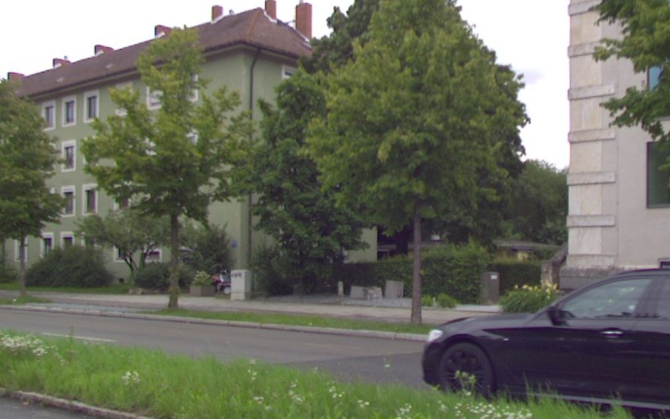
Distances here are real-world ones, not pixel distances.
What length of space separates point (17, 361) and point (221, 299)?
24.4 metres

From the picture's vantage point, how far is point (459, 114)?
63.0 feet

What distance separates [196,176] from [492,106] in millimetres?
9639

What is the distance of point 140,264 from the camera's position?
48474mm

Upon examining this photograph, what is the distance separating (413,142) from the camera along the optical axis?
18.5 m

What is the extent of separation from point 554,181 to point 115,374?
161ft

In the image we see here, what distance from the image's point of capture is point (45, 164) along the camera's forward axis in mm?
34460

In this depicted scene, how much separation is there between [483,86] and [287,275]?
14.2m

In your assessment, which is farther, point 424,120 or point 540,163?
point 540,163

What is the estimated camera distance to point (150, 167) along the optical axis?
2458cm

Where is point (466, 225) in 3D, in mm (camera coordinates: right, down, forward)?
(5425, 657, 33152)

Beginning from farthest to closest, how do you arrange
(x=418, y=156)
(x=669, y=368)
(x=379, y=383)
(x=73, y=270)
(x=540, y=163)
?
(x=540, y=163), (x=73, y=270), (x=418, y=156), (x=379, y=383), (x=669, y=368)

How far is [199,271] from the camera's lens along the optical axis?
42.3 m

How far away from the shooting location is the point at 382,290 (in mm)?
31864

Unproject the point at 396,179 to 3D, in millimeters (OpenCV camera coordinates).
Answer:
(1497, -676, 19349)

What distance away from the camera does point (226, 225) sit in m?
43.4

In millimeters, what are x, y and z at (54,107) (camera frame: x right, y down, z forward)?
(-18745, -6629, 56108)

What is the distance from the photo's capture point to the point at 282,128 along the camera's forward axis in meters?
31.6

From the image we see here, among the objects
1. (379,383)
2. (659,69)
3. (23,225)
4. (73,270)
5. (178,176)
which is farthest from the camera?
(73,270)

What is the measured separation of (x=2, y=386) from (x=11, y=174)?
87.4 feet

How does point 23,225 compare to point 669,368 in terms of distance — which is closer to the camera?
point 669,368

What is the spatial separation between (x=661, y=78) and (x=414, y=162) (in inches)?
230

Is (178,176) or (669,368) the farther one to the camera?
(178,176)
